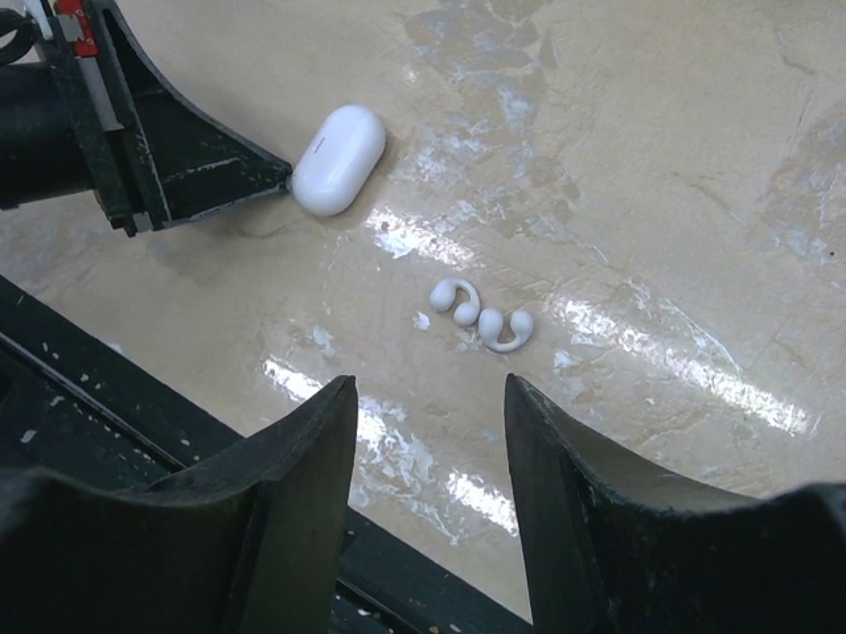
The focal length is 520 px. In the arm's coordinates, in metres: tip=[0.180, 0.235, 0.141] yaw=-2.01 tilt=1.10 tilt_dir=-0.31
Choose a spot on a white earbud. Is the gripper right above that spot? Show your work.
White earbud: pixel (442, 297)
Spot straight below the gripper: (490, 408)
Gap right in the picture ~ -0.022 m
Gap up in the picture ~ 0.056 m
Picture right, in the arm's axes = (cos(yaw), sin(yaw)) = (cos(-2.01), sin(-2.01)) = (-0.425, -0.905)
Picture up, in the arm's axes = (-sin(yaw), cos(yaw)) = (0.905, -0.425)
Move = gap right * picture right + gap up * picture up = -0.022 * (-0.425, -0.905) + 0.056 * (0.905, -0.425) = (0.060, -0.004) m
New position = tip + move = (0.180, 0.235) + (0.060, -0.004) = (0.240, 0.231) m
Distance to move = sqrt(0.060**2 + (-0.004)**2) = 0.060 m
Lined up (within 0.02 m)? 0.060 >= 0.02, so no
